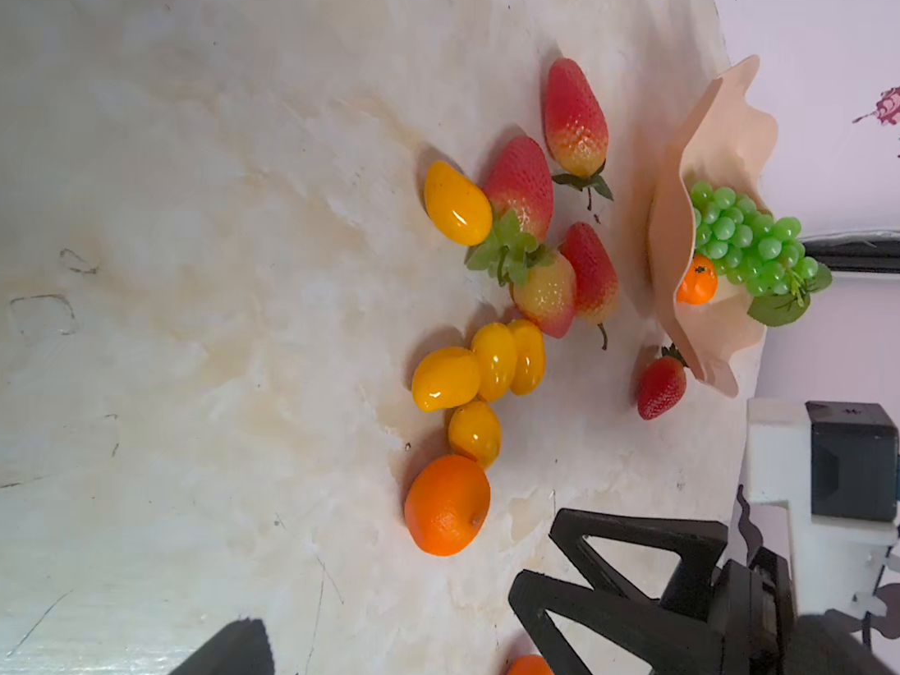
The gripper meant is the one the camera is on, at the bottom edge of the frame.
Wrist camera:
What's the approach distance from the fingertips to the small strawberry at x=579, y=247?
About 25.7 centimeters along the axis.
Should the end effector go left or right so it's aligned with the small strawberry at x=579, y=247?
Going by the photo, right.
